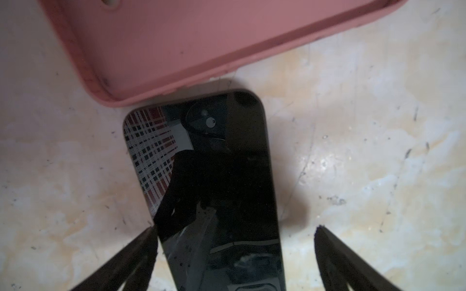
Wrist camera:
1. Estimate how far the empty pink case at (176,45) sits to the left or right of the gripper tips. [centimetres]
Left: 2.7cm
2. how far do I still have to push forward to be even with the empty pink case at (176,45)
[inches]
~1.1in
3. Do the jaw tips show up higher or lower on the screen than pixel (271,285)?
Higher
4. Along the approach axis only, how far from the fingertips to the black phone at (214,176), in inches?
~0.6in
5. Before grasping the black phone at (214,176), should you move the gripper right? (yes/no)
No
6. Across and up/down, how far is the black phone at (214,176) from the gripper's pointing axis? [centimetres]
Left: 1.2cm, then up: 2.9cm
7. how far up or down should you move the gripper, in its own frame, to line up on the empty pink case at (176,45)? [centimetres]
Up: 9.2cm
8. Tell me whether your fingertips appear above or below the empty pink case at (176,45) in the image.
Below
